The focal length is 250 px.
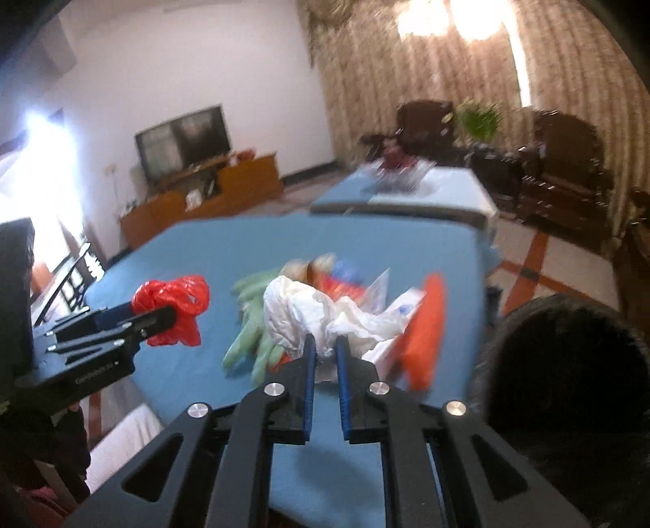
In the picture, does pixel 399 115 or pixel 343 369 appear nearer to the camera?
pixel 343 369

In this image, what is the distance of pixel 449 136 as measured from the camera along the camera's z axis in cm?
210.2

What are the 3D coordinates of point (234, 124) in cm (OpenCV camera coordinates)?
(-120.5, -201.6, 270.8)

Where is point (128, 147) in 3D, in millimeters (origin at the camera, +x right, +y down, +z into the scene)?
(-2332, -1541, 1964)

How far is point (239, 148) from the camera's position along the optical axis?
2887 millimetres

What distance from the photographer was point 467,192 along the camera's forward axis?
2.334ft

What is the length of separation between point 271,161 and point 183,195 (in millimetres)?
1186

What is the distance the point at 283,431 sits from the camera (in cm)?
6.5

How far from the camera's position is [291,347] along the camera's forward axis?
0.444 ft

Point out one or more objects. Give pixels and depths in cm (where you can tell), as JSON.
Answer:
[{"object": "white wad", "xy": [309, 316], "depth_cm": 13.0}, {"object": "white box", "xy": [400, 308]}, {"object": "blue-covered table", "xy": [226, 252], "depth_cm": 62.4}]

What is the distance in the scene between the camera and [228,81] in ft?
7.80

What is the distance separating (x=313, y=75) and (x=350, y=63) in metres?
0.77

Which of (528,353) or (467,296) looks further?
(467,296)

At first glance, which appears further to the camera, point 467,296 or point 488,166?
point 488,166

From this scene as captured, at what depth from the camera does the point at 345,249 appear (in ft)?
1.68

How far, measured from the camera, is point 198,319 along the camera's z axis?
40.7 centimetres

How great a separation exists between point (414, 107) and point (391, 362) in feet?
9.88

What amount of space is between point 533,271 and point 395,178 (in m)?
1.01
